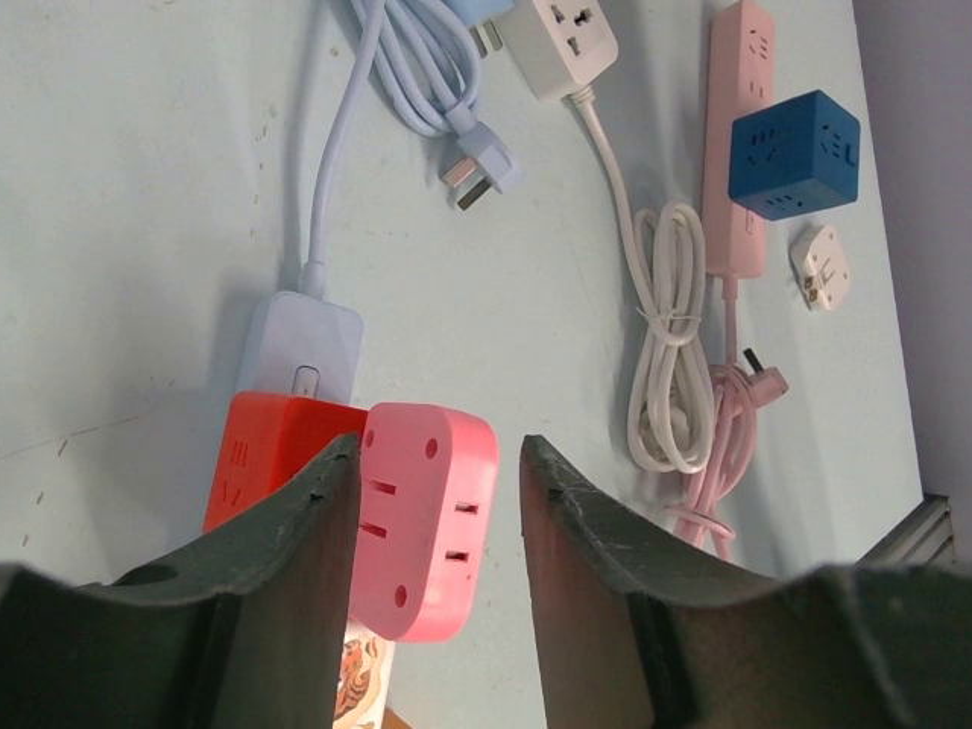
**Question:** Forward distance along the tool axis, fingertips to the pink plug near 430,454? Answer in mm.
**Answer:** ~17mm.

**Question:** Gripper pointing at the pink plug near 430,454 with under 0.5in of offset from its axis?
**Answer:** No.

